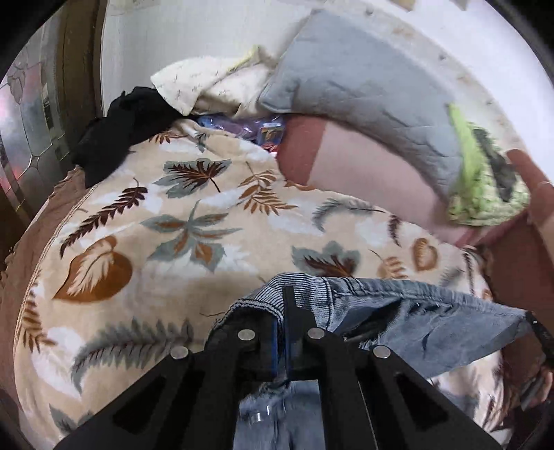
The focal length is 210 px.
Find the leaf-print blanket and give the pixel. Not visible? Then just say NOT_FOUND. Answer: (173, 242)
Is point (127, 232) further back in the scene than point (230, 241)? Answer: No
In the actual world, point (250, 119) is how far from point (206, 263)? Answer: ~14.3 inches
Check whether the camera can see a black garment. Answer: Yes
